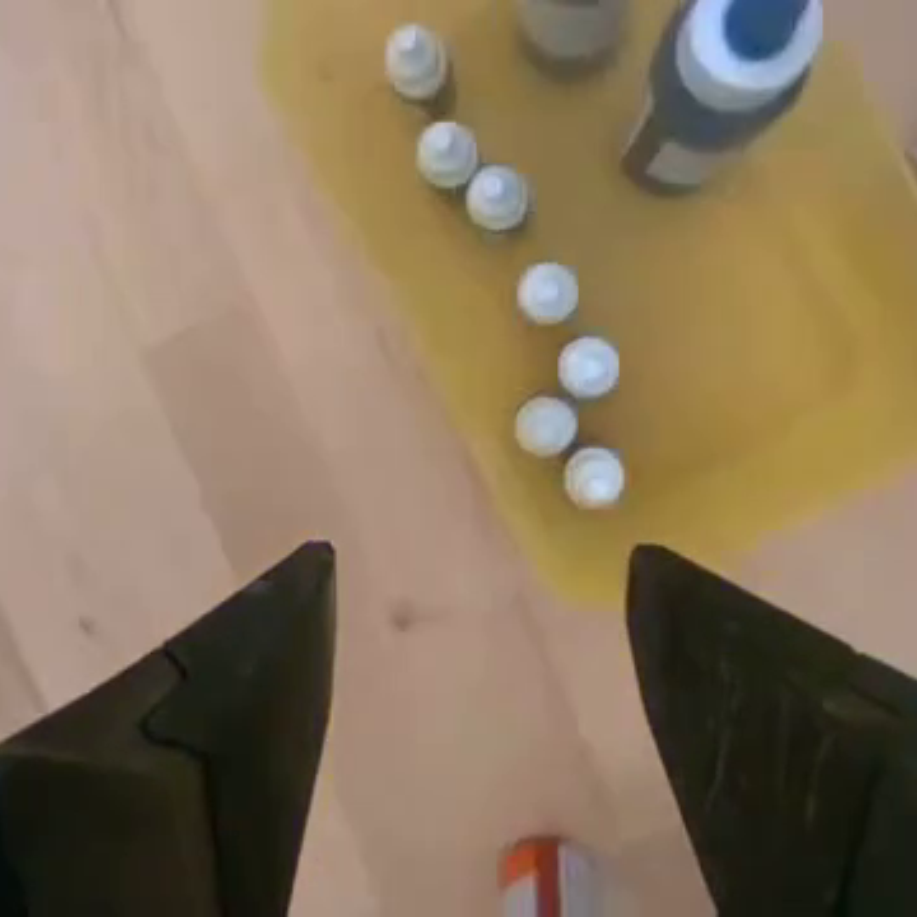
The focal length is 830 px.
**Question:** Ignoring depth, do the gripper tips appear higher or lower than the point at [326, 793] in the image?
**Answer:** higher

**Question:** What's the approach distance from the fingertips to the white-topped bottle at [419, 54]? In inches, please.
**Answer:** 6.4

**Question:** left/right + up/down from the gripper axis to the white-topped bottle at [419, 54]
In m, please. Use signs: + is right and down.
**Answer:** (-0.011, -0.081)

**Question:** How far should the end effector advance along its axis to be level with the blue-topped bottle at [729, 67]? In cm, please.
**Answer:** 9.4

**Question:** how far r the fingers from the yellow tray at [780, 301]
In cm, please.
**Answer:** 20.6

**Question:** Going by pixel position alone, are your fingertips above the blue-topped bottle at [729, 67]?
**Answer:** no

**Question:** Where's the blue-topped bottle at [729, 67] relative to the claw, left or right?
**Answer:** right

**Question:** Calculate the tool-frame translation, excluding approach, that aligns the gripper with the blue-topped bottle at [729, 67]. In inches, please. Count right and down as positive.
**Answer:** (2.1, -2.8)

